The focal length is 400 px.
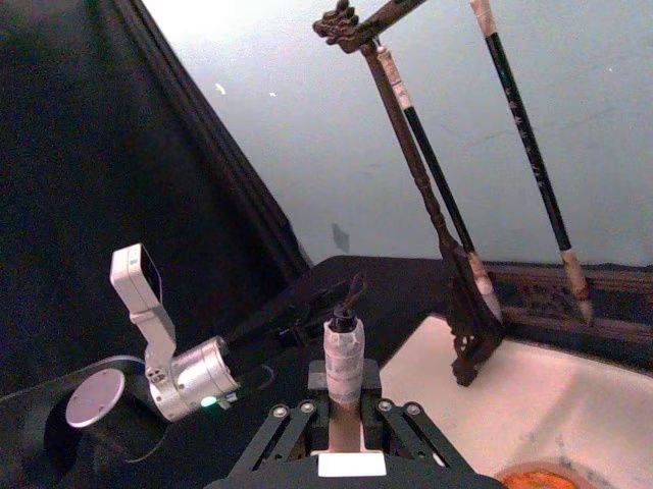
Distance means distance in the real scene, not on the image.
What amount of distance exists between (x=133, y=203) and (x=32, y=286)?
0.249m

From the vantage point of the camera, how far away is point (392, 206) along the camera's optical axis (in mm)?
691

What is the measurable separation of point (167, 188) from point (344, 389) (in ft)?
2.873

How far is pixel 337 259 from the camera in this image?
2.962ft

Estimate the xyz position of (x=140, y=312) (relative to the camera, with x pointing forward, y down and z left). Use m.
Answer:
(0.316, 0.053, 0.145)

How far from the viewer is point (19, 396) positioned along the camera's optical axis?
15.52 inches

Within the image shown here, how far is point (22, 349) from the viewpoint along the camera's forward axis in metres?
0.744

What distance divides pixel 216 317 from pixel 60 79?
0.604 meters

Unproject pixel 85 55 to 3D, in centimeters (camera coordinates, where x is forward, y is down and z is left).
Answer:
(85.0, -40.6, 51.1)

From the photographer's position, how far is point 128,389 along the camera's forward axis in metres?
0.369

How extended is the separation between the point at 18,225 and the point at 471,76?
0.826 metres

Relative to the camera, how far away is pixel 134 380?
382 millimetres

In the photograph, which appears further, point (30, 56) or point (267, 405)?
point (30, 56)

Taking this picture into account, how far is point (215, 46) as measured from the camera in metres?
0.804

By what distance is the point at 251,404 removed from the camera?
560 millimetres

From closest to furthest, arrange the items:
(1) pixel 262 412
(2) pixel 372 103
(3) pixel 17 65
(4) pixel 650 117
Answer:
(4) pixel 650 117 < (1) pixel 262 412 < (2) pixel 372 103 < (3) pixel 17 65

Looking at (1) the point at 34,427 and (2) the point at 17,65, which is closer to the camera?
(1) the point at 34,427

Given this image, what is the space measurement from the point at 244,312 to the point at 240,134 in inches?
16.83

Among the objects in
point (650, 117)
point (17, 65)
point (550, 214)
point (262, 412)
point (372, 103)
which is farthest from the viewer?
point (17, 65)

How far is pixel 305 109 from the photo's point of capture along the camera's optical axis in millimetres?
711

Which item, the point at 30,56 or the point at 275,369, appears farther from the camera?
the point at 30,56

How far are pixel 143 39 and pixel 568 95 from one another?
888 millimetres

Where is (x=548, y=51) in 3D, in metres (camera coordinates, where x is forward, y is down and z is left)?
(0.379, -0.185, -0.213)
